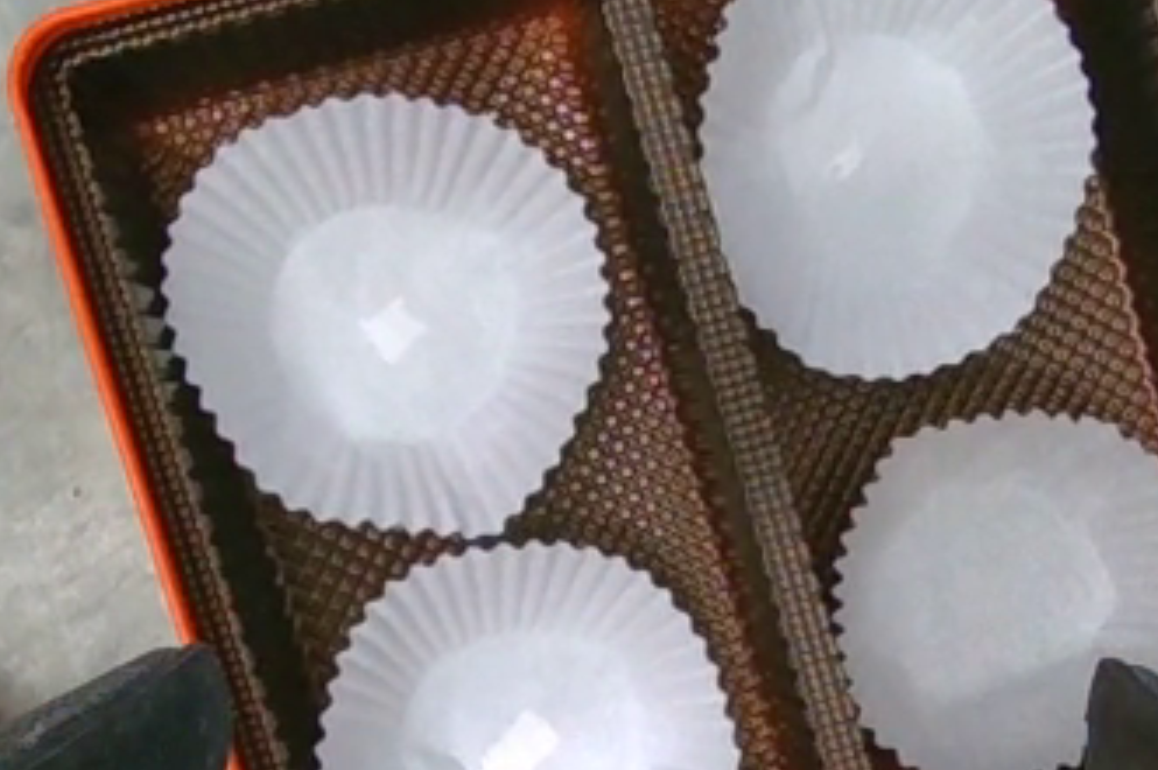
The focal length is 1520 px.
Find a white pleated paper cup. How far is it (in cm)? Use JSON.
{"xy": [390, 309], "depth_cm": 31.3}
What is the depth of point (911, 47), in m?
0.321
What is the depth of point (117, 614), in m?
0.314
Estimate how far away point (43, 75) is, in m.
0.256
